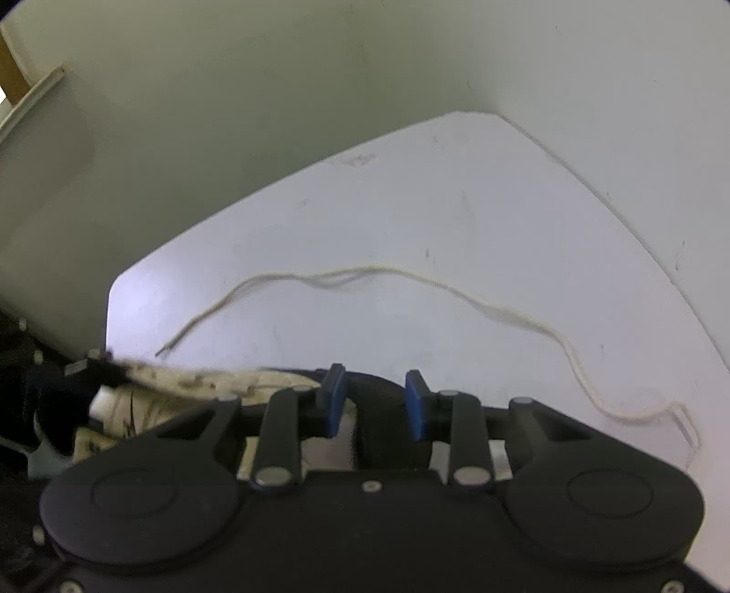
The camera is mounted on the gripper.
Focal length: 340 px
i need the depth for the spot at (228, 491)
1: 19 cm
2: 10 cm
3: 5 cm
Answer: 3
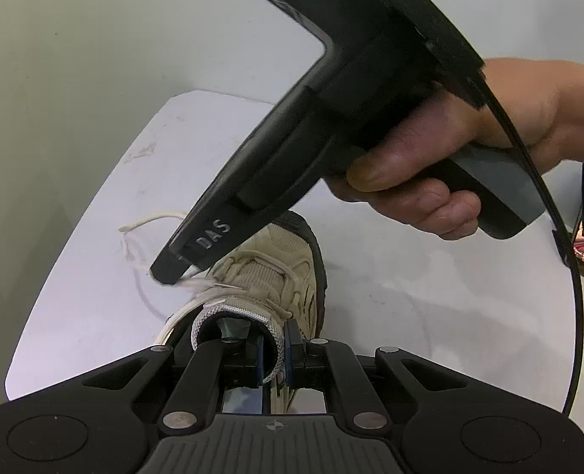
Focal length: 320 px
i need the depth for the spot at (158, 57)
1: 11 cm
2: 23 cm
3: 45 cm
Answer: 3
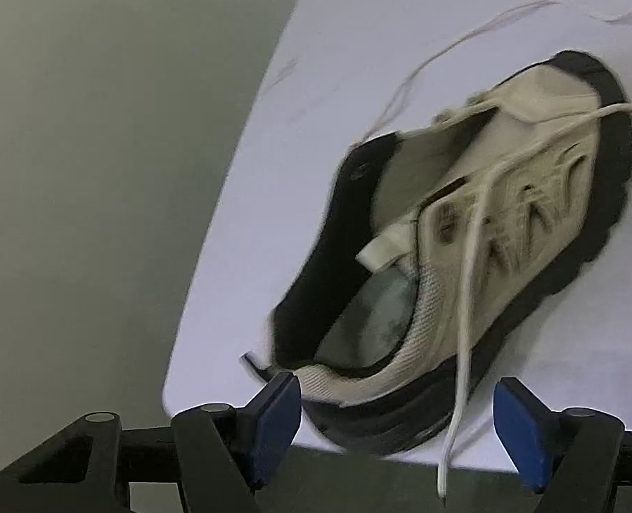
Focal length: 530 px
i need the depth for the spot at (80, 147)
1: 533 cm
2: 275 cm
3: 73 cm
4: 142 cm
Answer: 3
